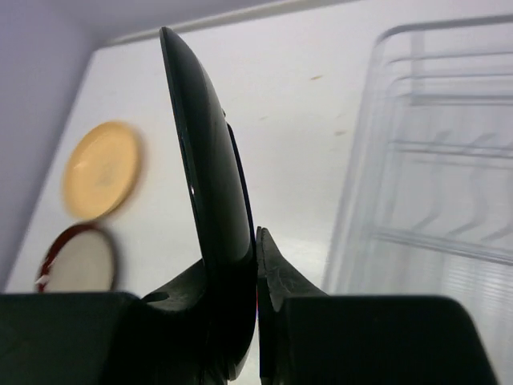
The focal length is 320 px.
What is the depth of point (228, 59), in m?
0.572
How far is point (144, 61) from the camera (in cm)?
68.6
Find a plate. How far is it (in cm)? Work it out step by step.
Position in the image: (102, 168)
Edges: (79, 216), (125, 123)
Size in the image = sqrt((125 - 79)^2 + (216 - 123)^2) = 104 px
True size ≈ 20.2 cm
Distance = focal length * true size / size in the image = 320 * 20.2 / 104 = 62.2 cm
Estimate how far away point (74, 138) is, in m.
0.713
